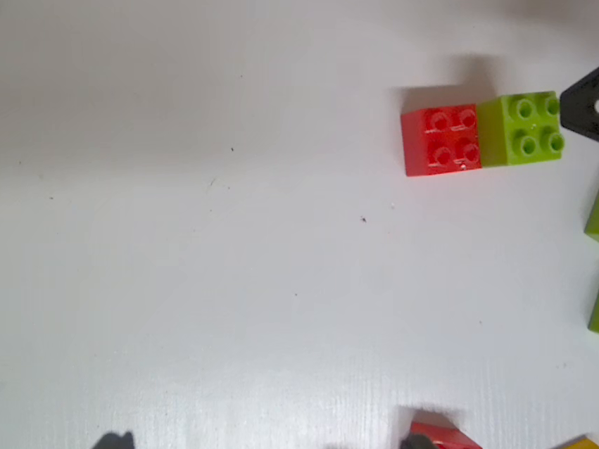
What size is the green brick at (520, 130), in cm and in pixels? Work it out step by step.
Physical span ≈ 3.2 cm
Endpoints: (516, 94), (524, 163)
Span in pixels = √((524 − 516)² + (163 − 94)²) = 69 px
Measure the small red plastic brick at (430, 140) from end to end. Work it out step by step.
Physical span ≈ 3.9 cm
Endpoints: (402, 144), (478, 136)
Span in pixels = √((478 − 402)² + (144 − 136)²) = 76 px
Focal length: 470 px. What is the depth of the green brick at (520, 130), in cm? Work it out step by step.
Distance from the camera = focal length × physical span ÷ span in pixels = 470 × 3.2 ÷ 69 = 21.8 cm
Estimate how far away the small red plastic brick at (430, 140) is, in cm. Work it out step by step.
Distance from the camera = focal length × physical span ÷ span in pixels = 470 × 3.9 ÷ 76 = 24.1 cm
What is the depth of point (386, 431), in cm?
25.1
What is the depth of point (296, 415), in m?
0.239
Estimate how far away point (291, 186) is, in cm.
23.9
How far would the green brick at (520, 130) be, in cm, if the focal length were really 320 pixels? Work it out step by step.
Distance from the camera = focal length × physical span ÷ span in pixels = 320 × 3.2 ÷ 69 = 14.8 cm
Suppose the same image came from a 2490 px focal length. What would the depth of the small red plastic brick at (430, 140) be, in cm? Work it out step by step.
Distance from the camera = focal length × physical span ÷ span in pixels = 2490 × 3.9 ÷ 76 = 127.8 cm
